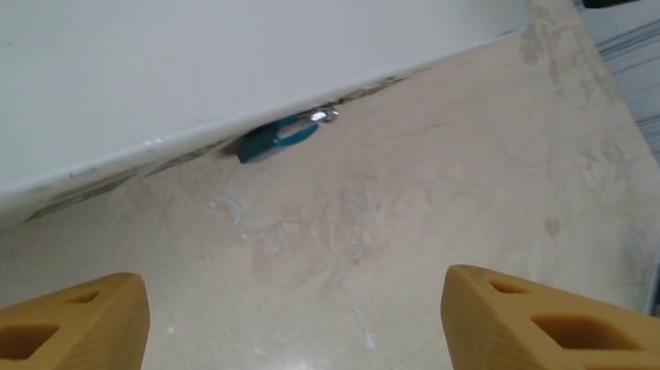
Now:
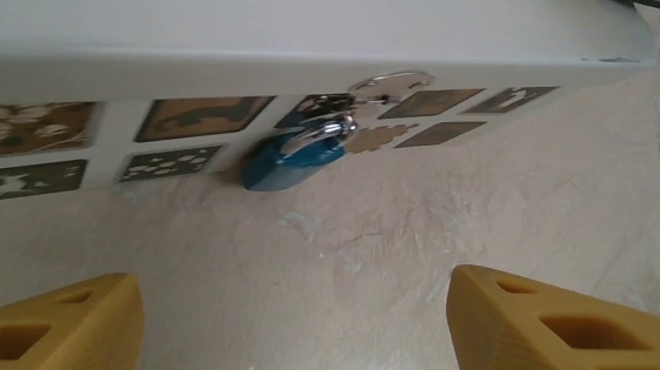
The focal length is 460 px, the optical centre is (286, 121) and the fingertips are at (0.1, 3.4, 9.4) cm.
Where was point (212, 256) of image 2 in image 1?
[146, 228]
